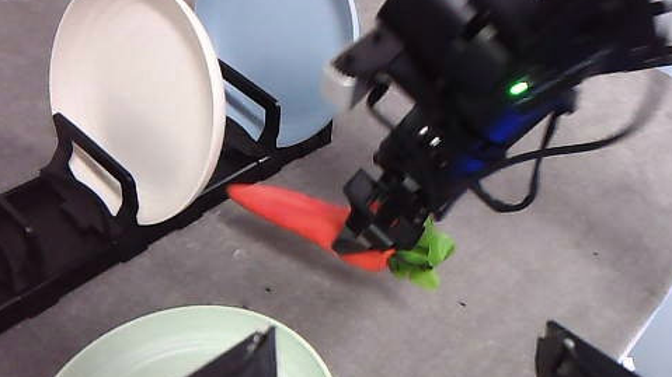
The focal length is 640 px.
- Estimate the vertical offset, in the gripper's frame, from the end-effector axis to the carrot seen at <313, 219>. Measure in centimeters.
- Down 11.3cm
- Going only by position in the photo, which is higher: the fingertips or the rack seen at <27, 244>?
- The rack seen at <27, 244>
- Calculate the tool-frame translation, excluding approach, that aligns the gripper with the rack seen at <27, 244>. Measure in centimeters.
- Left 27.2cm, down 10.6cm
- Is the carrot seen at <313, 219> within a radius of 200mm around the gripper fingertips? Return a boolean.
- False
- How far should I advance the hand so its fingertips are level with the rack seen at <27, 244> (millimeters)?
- Around 305mm
